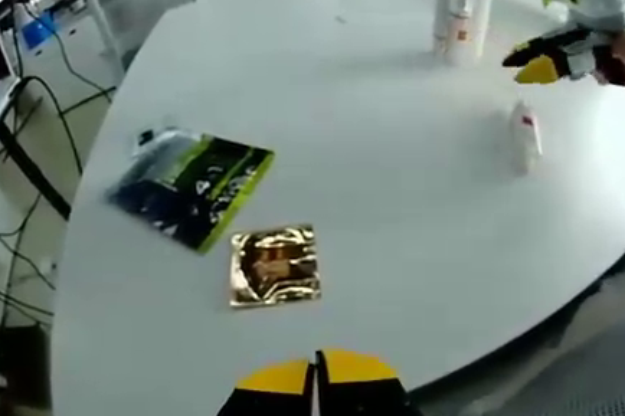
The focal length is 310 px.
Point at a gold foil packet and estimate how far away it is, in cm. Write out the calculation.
Location: (272, 269)
Endpoints: (230, 271), (316, 262)
Apparent size = sqrt((316 - 230)^2 + (271 - 262)^2) = 86 px
Physical size: about 6.4 cm
Depth = focal length * physical size / apparent size = 310 * 6.4 / 86 = 23.1 cm
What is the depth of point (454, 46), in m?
0.360
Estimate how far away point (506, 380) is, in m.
0.154
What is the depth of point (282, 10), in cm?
58.1
